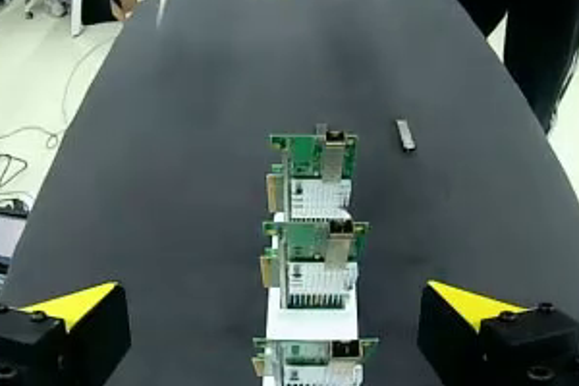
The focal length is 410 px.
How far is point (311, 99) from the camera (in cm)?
55.4
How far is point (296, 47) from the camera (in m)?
0.65
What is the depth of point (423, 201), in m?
0.43
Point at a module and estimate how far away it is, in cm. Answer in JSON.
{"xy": [307, 261], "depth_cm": 26.8}
